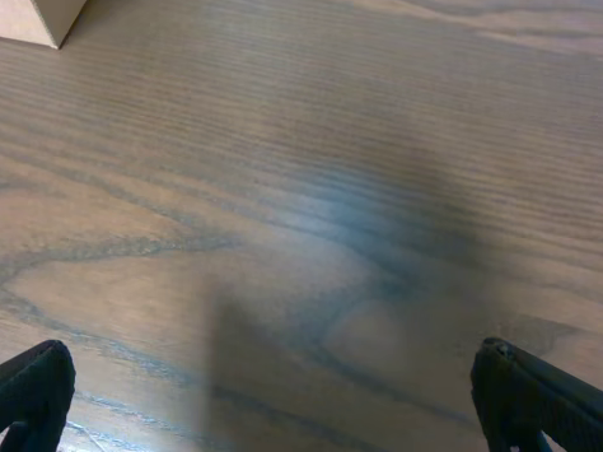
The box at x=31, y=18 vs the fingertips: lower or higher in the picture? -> higher
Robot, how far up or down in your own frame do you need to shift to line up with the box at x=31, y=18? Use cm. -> up 7.9 centimetres
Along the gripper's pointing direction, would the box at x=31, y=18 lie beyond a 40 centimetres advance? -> nope
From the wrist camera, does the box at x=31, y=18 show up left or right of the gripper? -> left
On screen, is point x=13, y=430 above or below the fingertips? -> below
